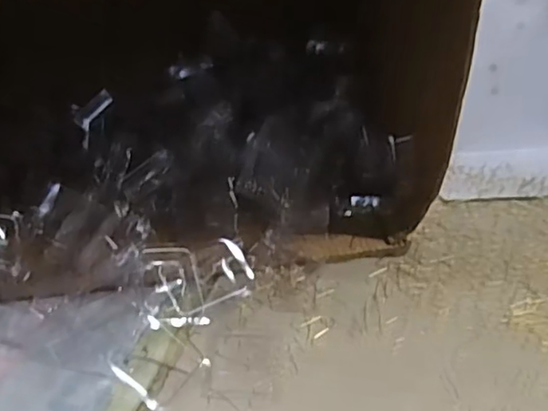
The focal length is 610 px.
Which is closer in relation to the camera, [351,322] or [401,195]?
[351,322]

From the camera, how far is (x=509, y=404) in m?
0.515

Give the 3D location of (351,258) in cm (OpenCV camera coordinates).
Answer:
(8.5, 6.2, 68.8)

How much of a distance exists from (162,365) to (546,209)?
51.2 centimetres

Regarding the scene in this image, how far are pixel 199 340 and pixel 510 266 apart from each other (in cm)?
35.1

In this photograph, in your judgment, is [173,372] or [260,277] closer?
[173,372]

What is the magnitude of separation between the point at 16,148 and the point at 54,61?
4.83 inches

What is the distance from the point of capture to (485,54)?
886 mm

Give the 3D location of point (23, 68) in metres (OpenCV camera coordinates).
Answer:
(-0.303, -0.164, 0.719)

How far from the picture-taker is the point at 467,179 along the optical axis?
2.746ft

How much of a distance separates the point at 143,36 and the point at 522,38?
1.695 ft

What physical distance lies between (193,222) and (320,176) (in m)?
0.154

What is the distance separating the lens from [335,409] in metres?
0.508

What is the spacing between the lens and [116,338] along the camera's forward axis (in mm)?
572

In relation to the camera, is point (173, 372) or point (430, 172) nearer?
point (173, 372)

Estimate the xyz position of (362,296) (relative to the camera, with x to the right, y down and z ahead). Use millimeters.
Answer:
(91, 97, 638)

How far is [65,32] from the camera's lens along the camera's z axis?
30.00 inches

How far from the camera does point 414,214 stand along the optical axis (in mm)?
686

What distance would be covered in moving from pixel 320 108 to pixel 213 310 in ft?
1.005

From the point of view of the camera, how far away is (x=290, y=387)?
0.529 meters

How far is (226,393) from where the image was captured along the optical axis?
20.64 inches
